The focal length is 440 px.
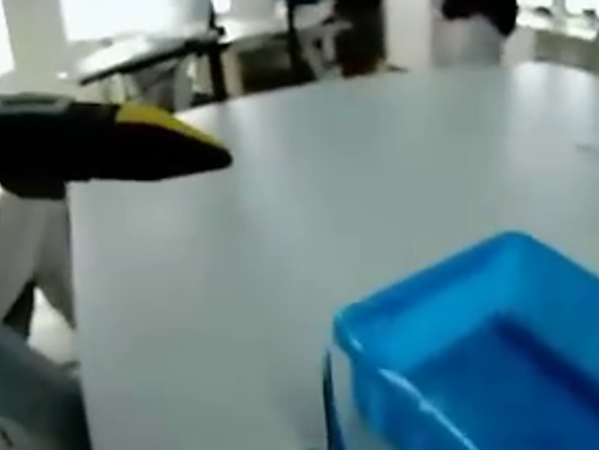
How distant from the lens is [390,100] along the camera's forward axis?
655 mm

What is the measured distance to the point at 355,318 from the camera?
17.6 centimetres

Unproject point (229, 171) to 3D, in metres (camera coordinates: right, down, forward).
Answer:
(-0.074, -0.057, 0.457)

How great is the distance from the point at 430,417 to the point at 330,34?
245.8cm

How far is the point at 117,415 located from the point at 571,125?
0.646m

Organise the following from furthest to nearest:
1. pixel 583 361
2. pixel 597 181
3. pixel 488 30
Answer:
1. pixel 488 30
2. pixel 597 181
3. pixel 583 361

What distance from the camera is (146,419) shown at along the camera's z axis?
197mm

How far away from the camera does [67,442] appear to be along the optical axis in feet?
0.624

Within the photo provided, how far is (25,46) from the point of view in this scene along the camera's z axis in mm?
3207

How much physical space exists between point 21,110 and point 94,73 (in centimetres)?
59.9

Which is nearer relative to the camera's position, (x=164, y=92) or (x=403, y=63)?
(x=164, y=92)

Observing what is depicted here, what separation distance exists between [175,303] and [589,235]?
0.320m

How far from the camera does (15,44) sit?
10.352 feet

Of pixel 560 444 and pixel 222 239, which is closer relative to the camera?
pixel 560 444

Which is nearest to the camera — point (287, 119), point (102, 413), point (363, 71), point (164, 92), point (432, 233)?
point (102, 413)

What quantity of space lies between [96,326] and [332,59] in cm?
238.0

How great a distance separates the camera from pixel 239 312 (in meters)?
0.265

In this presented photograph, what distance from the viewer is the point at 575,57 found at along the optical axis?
2.301 meters

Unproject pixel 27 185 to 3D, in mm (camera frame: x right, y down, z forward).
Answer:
(-114, -19, 159)

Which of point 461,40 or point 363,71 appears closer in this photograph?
point 461,40

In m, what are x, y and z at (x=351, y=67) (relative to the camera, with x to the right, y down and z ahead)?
(0.288, -0.928, 2.460)

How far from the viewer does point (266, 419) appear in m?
0.194

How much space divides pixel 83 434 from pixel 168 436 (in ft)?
0.195
